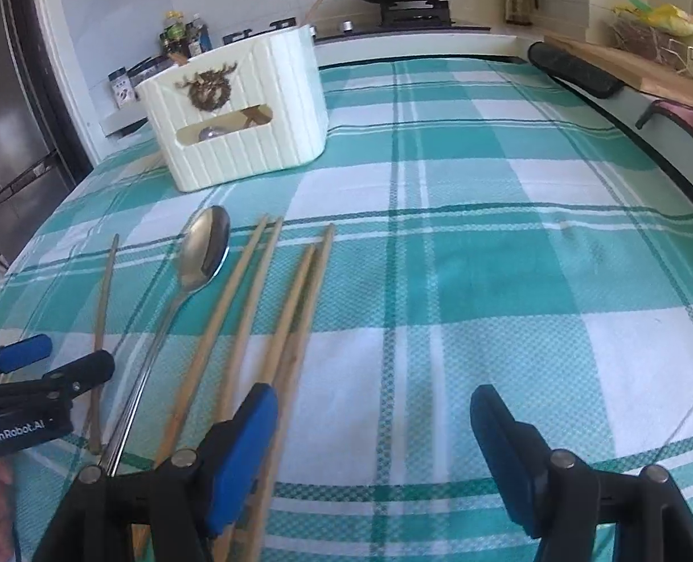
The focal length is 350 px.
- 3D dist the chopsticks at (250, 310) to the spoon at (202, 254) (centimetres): 6.2
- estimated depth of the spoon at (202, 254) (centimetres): 21.6
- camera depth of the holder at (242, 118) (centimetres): 27.3
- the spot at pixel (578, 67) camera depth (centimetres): 33.3
